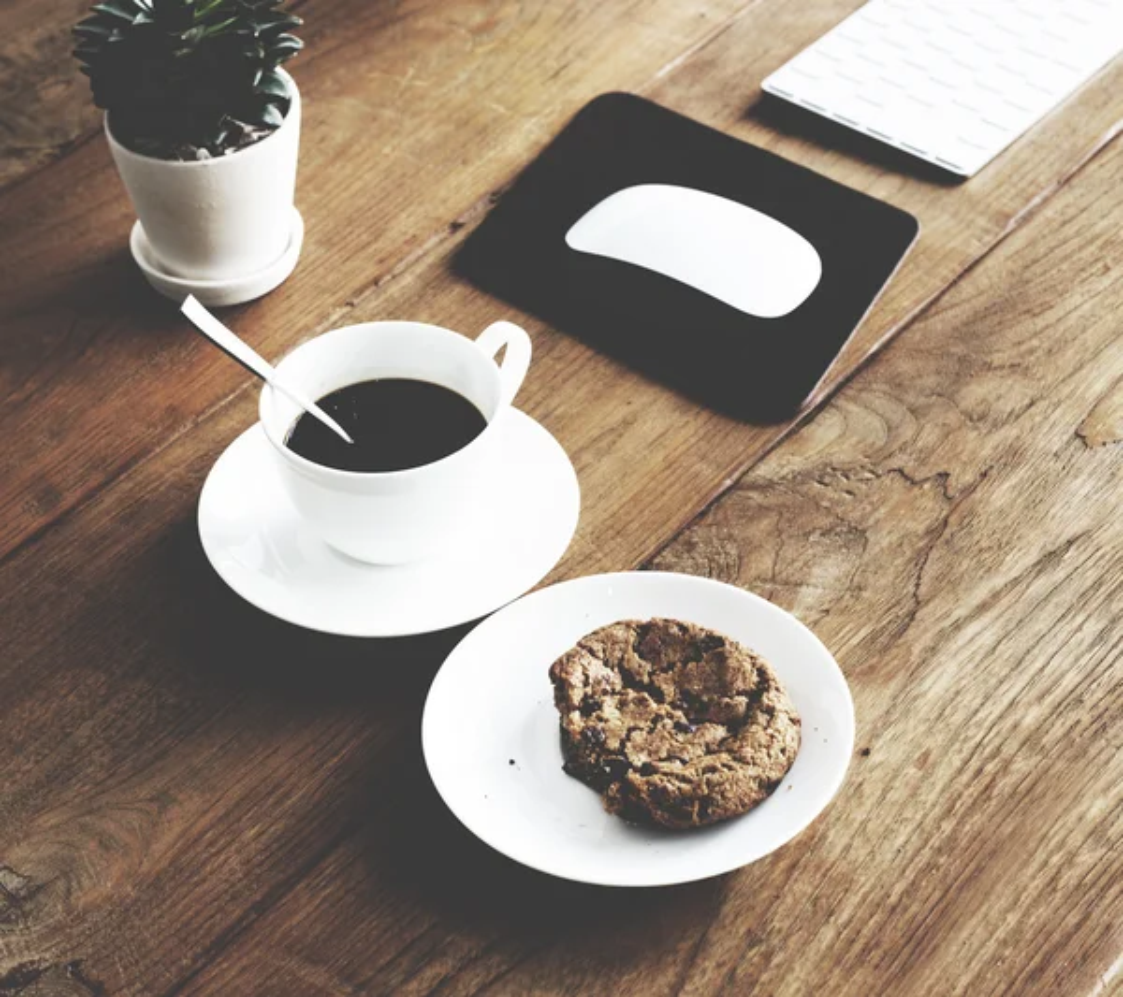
How much distance separates the camera from the white plate at (x=526, y=749)? (in cm) Tell me briefly.
It's 72.9 centimetres away.
which one is more distant the white coffee cup at (x=410, y=491) or the white computer mouse at (x=704, y=245)
Tell me briefly.
It would be the white computer mouse.
What is the distance between the white computer mouse at (x=704, y=245) and the metal spoon at (x=253, y=361), measured point to point? (in cm) Tell me briefly.
Around 21.8 centimetres.
Please compute the straight-line distance between the white plate at (x=526, y=749) and the white coffee cup at (x=410, y=491). (in cm) Tell me briefly.
That's roughly 10.2 centimetres.
